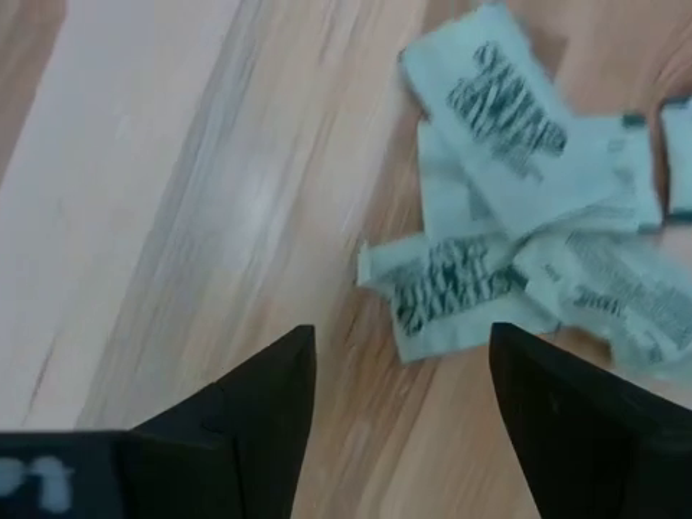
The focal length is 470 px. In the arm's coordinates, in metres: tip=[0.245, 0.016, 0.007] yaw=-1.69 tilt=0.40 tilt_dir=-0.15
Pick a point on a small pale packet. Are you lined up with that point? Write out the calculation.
Small pale packet: at (450, 281)
Where the gripper would land: (404, 340)
Offset right in the picture ≈ 0.011 m
Offset up in the picture ≈ 0.014 m
Picture right, in the arm's axes = (cos(yaw), sin(yaw)) = (cos(-1.69), sin(-1.69)) = (-0.119, -0.993)
Picture up, in the arm's axes = (-sin(yaw), cos(yaw)) = (0.993, -0.119)
Move = offset right × picture right + offset up × picture up = 0.011 × (-0.119, -0.993) + 0.014 × (0.993, -0.119) = (0.013, -0.013) m
Goal = tip + move = (0.245, 0.016) + (0.013, -0.013) = (0.258, 0.003) m
Length of the move = √(0.013² + (-0.013)²) = 0.018 m
Lined up (within 0.02 m)? 0.018 < 0.02, so yes
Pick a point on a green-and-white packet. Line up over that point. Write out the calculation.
Green-and-white packet: at (537, 167)
Where the gripper would land: (404, 340)
Offset right in the picture ≈ 0.033 m
Offset up in the picture ≈ 0.043 m
Picture right, in the arm's axes = (cos(yaw), sin(yaw)) = (cos(-1.69), sin(-1.69)) = (-0.119, -0.993)
Picture up, in the arm's axes = (-sin(yaw), cos(yaw)) = (0.993, -0.119)
Move = offset right × picture right + offset up × picture up = 0.033 × (-0.119, -0.993) + 0.043 × (0.993, -0.119) = (0.039, -0.038) m
Goal = tip + move = (0.245, 0.016) + (0.039, -0.038) = (0.284, -0.022) m
Length of the move = √(0.039² + (-0.038)²) = 0.054 m
Lined up before moving (within 0.02 m)? 0.054 ≥ 0.02, so no
